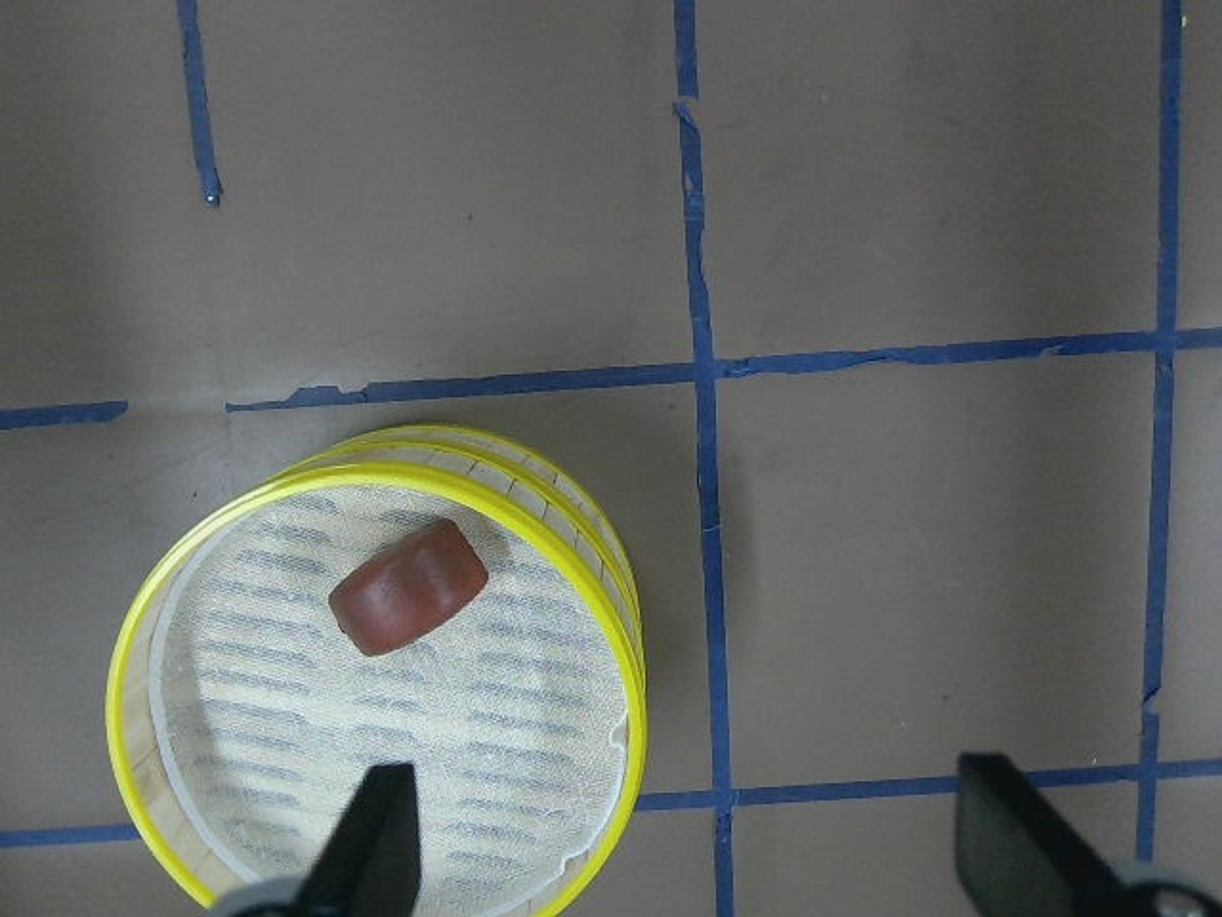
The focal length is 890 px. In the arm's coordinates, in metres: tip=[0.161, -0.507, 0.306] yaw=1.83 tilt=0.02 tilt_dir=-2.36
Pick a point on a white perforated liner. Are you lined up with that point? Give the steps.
White perforated liner: at (506, 711)
Going straight down, the gripper lands at: (644, 510)
Gap right in the image ~ -0.065 m
Gap up in the image ~ -0.077 m
Image right, in the arm's axes = (cos(yaw), sin(yaw)) = (cos(1.83), sin(1.83)) = (-0.256, 0.967)
Image up, in the arm's axes = (-sin(yaw), cos(yaw)) = (-0.967, -0.256)
Move = gap right * image right + gap up * image up = -0.065 * (-0.256, 0.967) + (-0.077) * (-0.967, -0.256) = (0.091, -0.043) m
New position = tip + move = (0.161, -0.507) + (0.091, -0.043) = (0.252, -0.550) m
Distance to move = sqrt(0.091**2 + (-0.043)**2) = 0.101 m
Lined up (within 0.02 m)? 0.101 >= 0.02, so no
